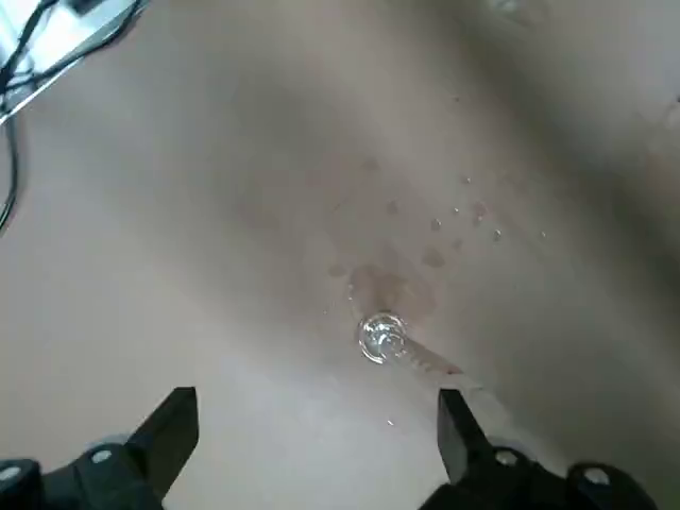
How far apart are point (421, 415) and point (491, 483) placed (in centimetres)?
40.6

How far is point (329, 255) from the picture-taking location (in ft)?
1.49

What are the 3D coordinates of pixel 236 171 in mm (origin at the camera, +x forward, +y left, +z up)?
(439, 112, 95)

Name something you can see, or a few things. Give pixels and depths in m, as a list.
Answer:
- cylinder (383,336): 0.461 m

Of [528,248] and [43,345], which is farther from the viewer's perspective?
[528,248]

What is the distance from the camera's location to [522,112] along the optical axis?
48.9 cm

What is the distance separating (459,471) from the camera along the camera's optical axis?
0.11 m

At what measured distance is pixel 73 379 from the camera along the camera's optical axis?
1.356 ft

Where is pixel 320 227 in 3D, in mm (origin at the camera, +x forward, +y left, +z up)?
(452, 23, 36)

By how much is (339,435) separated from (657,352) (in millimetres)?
410

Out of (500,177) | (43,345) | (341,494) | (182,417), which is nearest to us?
(182,417)

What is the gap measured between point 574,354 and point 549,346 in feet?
0.11

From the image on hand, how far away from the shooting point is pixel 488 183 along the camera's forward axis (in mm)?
481

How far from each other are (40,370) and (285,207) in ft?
0.97

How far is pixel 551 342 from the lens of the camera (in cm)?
49.1

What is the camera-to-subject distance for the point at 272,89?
44.6 centimetres

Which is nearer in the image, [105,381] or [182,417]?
[182,417]

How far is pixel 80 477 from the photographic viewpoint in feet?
0.30
